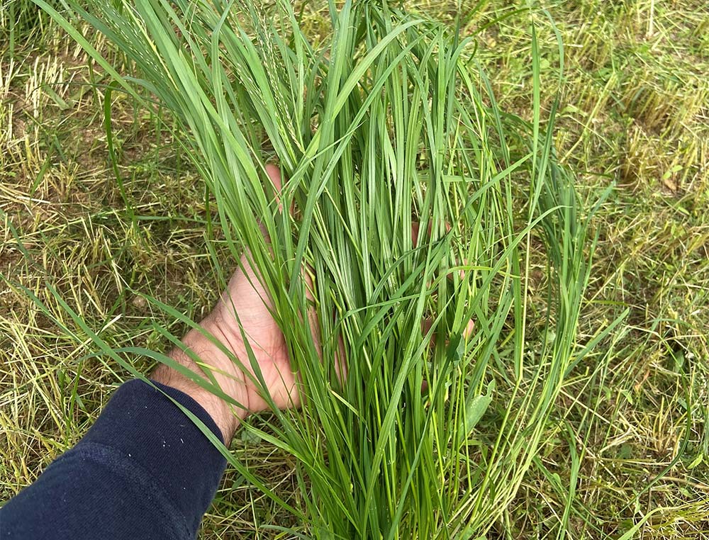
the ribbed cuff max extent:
85mm
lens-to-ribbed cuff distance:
498mm
